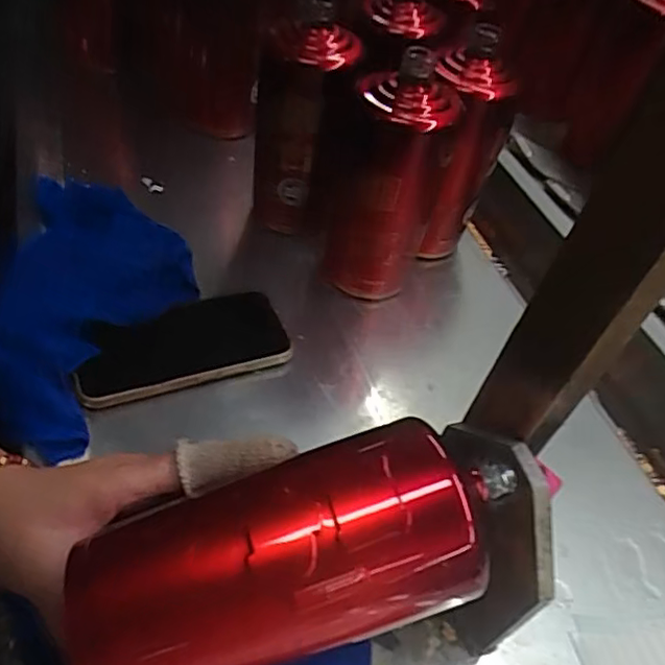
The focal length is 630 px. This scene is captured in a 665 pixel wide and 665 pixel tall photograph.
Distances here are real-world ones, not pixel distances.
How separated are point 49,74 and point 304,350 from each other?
0.514 m

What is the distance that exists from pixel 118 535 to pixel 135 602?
0.030 metres

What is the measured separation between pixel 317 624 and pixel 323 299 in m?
0.340

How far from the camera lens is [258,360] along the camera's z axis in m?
0.463

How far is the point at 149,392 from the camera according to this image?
17.14 inches

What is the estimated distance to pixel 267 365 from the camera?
47.2cm

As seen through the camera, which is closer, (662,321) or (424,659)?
(424,659)

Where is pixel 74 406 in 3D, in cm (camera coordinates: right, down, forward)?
(-17.2, 4.9, 41.5)

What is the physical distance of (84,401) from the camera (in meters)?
0.418

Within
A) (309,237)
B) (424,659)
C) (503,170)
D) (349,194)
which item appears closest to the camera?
(424,659)

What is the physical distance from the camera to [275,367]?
0.479m

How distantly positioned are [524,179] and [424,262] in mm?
143

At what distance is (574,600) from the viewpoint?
396 mm

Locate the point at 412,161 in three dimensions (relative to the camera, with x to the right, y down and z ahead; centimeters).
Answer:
(6.3, -13.5, 49.7)

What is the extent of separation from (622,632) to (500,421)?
176mm

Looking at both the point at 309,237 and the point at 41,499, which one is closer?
the point at 41,499

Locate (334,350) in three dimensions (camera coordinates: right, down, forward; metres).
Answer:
(0.002, 0.014, 0.508)

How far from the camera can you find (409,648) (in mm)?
349

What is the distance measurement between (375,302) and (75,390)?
0.256 metres

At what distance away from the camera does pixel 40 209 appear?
0.527 meters

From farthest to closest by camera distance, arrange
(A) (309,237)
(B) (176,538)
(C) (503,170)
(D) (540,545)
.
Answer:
(C) (503,170)
(A) (309,237)
(D) (540,545)
(B) (176,538)

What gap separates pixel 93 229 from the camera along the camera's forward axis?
52.3cm

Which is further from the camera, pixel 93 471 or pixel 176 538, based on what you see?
pixel 93 471
